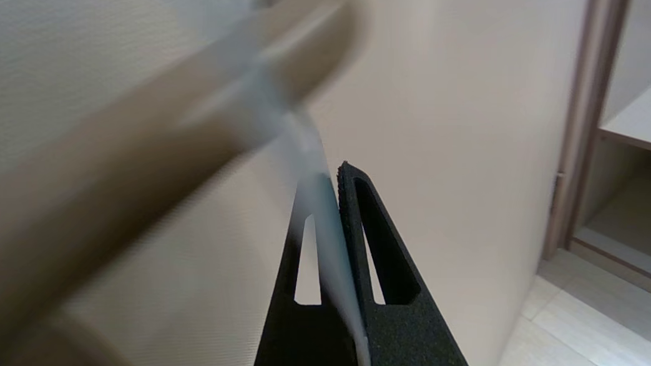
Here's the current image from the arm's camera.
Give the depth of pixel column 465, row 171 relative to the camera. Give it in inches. Roughly 20 inches
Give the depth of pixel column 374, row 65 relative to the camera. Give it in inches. Roughly 12 inches
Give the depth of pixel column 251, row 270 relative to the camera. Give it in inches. Roughly 11 inches
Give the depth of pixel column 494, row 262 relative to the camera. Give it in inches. Roughly 29 inches
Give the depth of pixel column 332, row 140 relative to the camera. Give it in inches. Roughly 12 inches
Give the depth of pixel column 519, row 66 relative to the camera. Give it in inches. Roughly 22 inches
